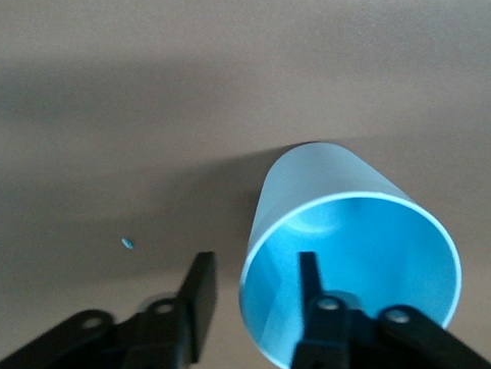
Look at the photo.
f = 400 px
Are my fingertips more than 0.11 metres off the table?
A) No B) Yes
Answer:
A)
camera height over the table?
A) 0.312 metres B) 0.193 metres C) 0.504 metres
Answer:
B)
